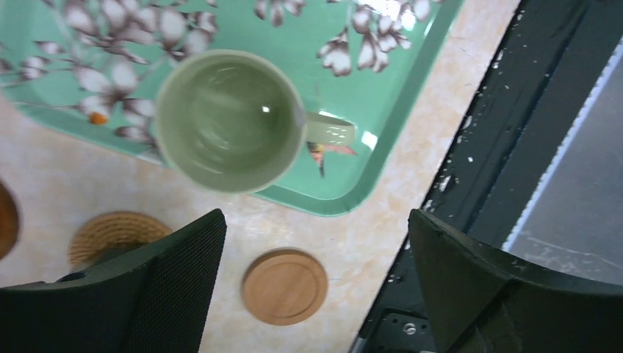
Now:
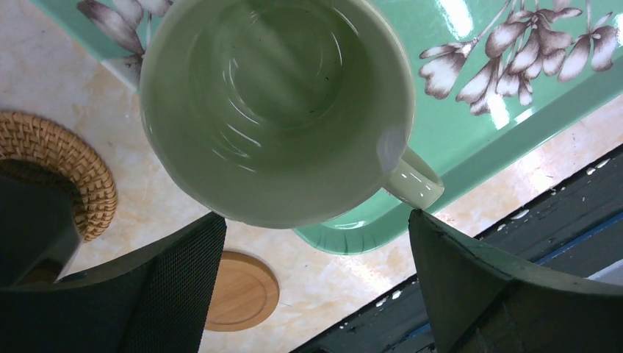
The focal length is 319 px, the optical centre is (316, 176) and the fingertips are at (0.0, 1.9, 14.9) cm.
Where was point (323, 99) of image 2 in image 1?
[273, 118]
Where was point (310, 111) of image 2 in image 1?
[268, 128]
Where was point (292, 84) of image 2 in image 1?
[252, 118]
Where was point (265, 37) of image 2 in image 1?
[221, 99]
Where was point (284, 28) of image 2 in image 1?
[230, 89]
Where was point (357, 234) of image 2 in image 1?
[351, 195]
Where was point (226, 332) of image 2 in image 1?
[302, 322]
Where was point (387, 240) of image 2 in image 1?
[372, 186]
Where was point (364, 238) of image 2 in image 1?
[356, 194]
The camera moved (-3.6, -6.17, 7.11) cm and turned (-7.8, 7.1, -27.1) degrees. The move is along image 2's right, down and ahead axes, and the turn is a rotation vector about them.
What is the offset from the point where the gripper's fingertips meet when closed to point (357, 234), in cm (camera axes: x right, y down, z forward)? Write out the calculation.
In image 1: (351, 195)
Lens distortion: small
Corrected for the turn = (351, 195) rotated by (7.8, -7.1, 27.1) degrees = (310, 158)
Parallax in y = 158 − 234 = -76 px
Pixels from centre = 158 − 176 = -18 px
Depth = (focal length × move down − pixels from centre × move ahead) / parallax = (319 × (-6.17) − (-18) × 7.11) / (-76) = (-1968.23 − (-127.98)) / (-76) = -1840.25 / (-76) = 24.2 cm
Right of the camera = (x − centre x) × depth / focal length = (357 − 316) × 24.2 / 319 = 3.1 cm
Down from the camera = (y − centre y) × depth / focal length = (234 − 176) × 24.2 / 319 = 4.4 cm
Offset = (right, down, depth) − fingertips = (3.1, 4.4, 24.2) − (0.0, 1.9, 14.9) = (3.1, 2.5, 9.3) cm
If I closed now, would that point be between the fingertips? no
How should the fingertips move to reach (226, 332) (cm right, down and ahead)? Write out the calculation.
In image 1: (302, 322)
Lens distortion: small
Corrected for the turn = (302, 322) rotated by (7.8, -7.1, 27.1) degrees = (211, 246)
Parallax in y = 246 − 332 = -86 px
Pixels from centre = 246 − 176 = 70 px
Depth = (focal length × move down − pixels from centre × move ahead) / parallax = (319 × (-6.17) − 70 × 7.11) / (-86) = (-1968.23 − 497.7) / (-86) = -2465.93 / (-86) = 28.7 cm
Right of the camera ≈ -8.2 cm
Down from the camera ≈ 14.2 cm
Offset = (right, down, depth) − fingertips = (-8.2, 14.2, 28.7) − (0.0, 1.9, 14.9) = (-8.2, 12.3, 13.8) cm
If I closed now, would that point be between the fingertips? no
